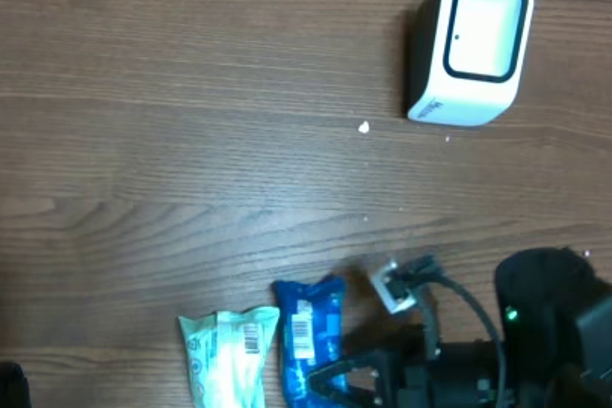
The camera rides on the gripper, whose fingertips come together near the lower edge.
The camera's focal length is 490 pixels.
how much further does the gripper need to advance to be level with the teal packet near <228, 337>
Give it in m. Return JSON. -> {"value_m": 0.247}
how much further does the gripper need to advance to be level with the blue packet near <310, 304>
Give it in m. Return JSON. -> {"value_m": 0.277}
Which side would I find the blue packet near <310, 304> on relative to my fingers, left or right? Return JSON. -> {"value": "right"}
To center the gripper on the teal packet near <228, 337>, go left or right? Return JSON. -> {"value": "left"}
